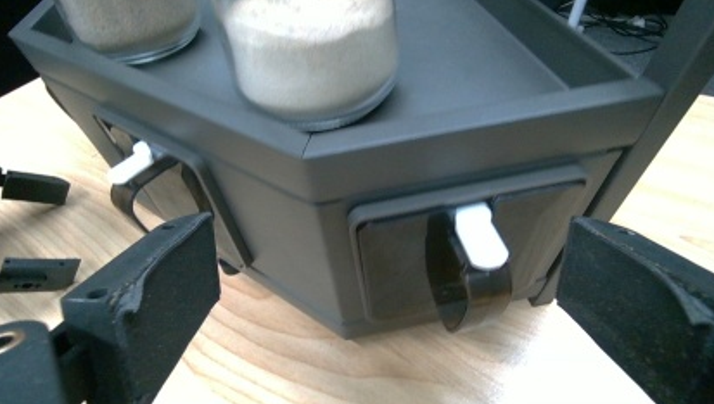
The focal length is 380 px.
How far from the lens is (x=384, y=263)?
0.457 ft

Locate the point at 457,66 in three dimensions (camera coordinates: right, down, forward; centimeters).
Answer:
(4.5, -6.1, 16.8)

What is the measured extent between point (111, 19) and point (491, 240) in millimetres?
194

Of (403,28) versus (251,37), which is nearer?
(251,37)

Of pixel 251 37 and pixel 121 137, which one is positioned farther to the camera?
pixel 121 137

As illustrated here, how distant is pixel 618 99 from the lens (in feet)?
0.37

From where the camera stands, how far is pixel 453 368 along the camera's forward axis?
0.692 ft

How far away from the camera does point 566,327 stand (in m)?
0.22

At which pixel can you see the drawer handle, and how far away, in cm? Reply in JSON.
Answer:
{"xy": [467, 270], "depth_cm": 11.6}

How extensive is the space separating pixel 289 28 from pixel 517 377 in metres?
0.20

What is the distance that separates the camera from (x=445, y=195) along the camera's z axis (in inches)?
4.91

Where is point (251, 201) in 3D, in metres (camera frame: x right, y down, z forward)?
(-0.042, 0.000, 0.148)

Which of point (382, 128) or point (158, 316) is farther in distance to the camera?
point (382, 128)

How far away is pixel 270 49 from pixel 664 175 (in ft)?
1.01

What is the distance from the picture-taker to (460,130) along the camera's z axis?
0.11 m

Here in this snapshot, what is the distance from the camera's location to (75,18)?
0.18 metres

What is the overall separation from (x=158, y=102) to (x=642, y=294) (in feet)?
0.51

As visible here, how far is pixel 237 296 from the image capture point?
255 mm
